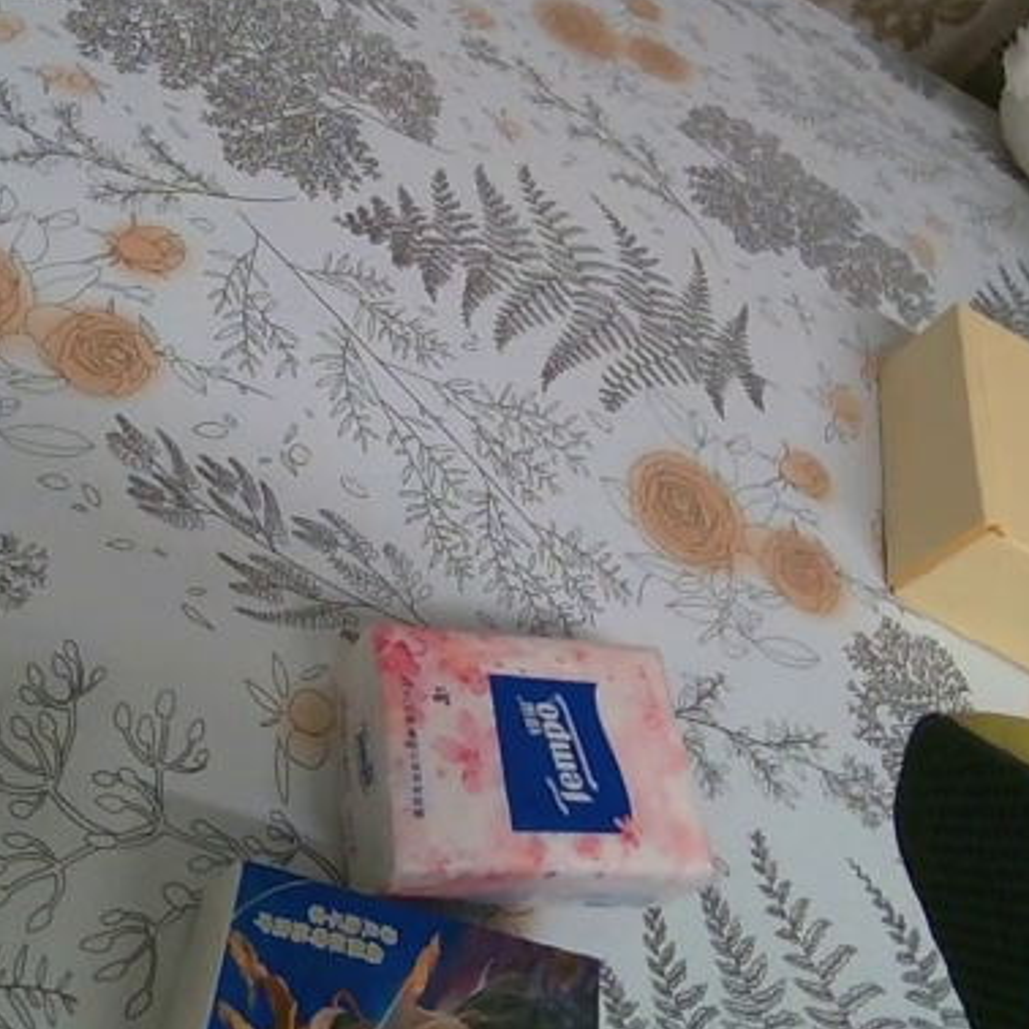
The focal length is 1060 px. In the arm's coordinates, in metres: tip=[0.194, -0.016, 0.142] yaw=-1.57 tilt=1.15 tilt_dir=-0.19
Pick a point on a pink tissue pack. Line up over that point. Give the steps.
Pink tissue pack: pixel (518, 760)
Going straight down, the gripper lands at: (98, 989)
Error right in the picture ≈ 0.074 m
Error up in the picture ≈ 0.042 m
Picture right, in the arm's axes = (cos(yaw), sin(yaw)) = (cos(-1.57), sin(-1.57)) = (0.001, -1.000)
Picture up, in the arm's axes = (-sin(yaw), cos(yaw)) = (1.000, 0.001)
Move = error right * picture right + error up * picture up = 0.074 * (0.001, -1.000) + 0.042 * (1.000, 0.001) = (0.042, -0.074) m
Goal = tip + move = (0.194, -0.016) + (0.042, -0.074) = (0.236, -0.090) m
Length of the move = sqrt(0.042^2 + (-0.074)^2) = 0.085 m
Lined up to begin with (within 0.02 m)? 0.085 >= 0.02, so no
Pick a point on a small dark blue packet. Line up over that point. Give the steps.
Small dark blue packet: pixel (401, 965)
Going straight down, the gripper lands at: (98, 989)
Error right in the picture ≈ 0.047 m
Error up in the picture ≈ 0.003 m
Picture right, in the arm's axes = (cos(yaw), sin(yaw)) = (cos(-1.57), sin(-1.57)) = (0.001, -1.000)
Picture up, in the arm's axes = (-sin(yaw), cos(yaw)) = (1.000, 0.001)
Move = error right * picture right + error up * picture up = 0.047 * (0.001, -1.000) + 0.003 * (1.000, 0.001) = (0.003, -0.047) m
Goal = tip + move = (0.194, -0.016) + (0.003, -0.047) = (0.197, -0.063) m
Length of the move = sqrt(0.003^2 + (-0.047)^2) = 0.047 m
Lined up to begin with (within 0.02 m)? 0.047 >= 0.02, so no
